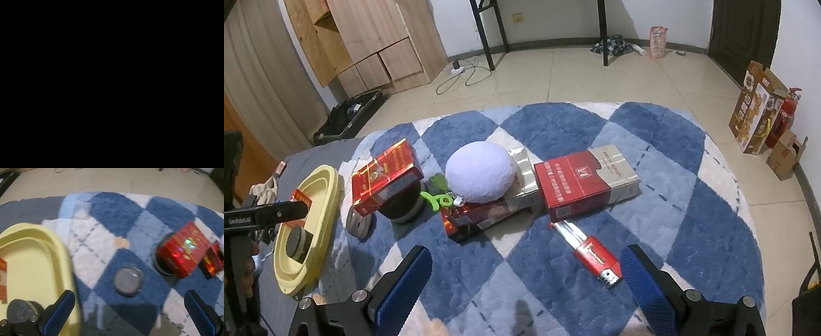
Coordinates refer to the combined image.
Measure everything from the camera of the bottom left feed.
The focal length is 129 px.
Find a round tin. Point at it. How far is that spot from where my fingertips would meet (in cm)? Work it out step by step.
Where the fingertips would meet: pixel (128, 289), depth ≈ 13.1 cm
Round tin: pixel (128, 281), depth ≈ 18.4 cm
Forward = object depth − fingertip depth = 18.4 − 13.1 = 5.3 cm
Right of the fingertips ≈ 0.0 cm
Down from the fingertips ≈ 0.3 cm
Distance = √(forward² + right² + down²) = √(5.3² + 0.0² + 0.3²) = 5.3 cm
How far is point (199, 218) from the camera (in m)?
0.28
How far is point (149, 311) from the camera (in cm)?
19.8
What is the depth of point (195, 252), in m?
0.17
